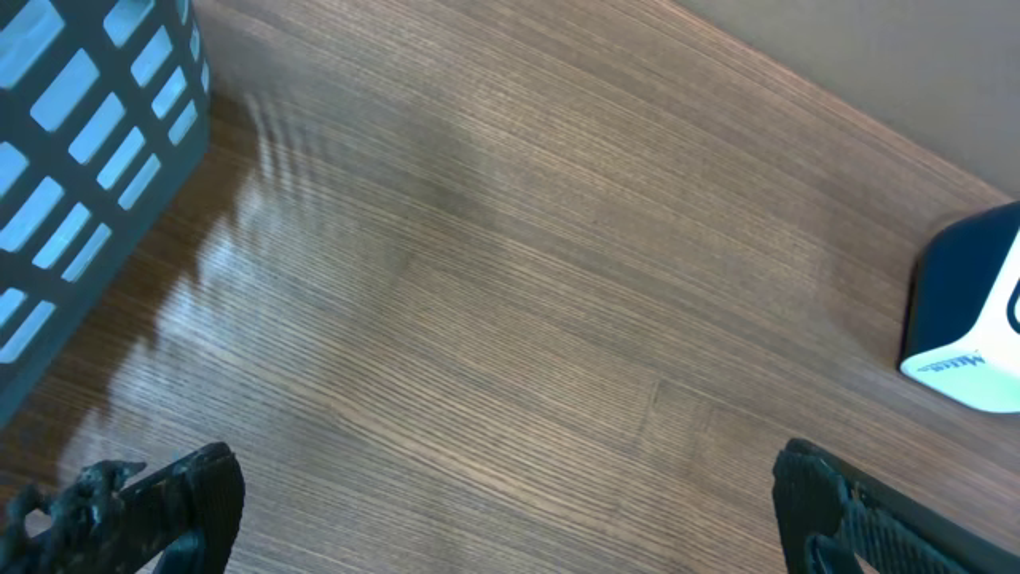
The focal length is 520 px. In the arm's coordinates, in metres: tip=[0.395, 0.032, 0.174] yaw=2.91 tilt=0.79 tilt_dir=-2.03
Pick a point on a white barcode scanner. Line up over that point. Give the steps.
White barcode scanner: pixel (961, 334)
Where the gripper would land: (427, 458)
Gap right in the picture ≈ 0.314 m
Gap up in the picture ≈ 0.074 m
Picture right, in the arm's axes = (cos(yaw), sin(yaw)) = (cos(2.91), sin(2.91)) = (-0.973, 0.230)
Picture up, in the arm's axes = (-sin(yaw), cos(yaw)) = (-0.230, -0.973)
Move = gap right × picture right + gap up × picture up = 0.314 × (-0.973, 0.230) + 0.074 × (-0.230, -0.973) = (-0.323, 0.000) m
Goal = tip + move = (0.395, 0.032) + (-0.323, 0.000) = (0.072, 0.032) m
Distance to move = √((-0.323)² + 0.000²) = 0.323 m
Lined up to begin with (within 0.02 m)? 0.323 ≥ 0.02, so no
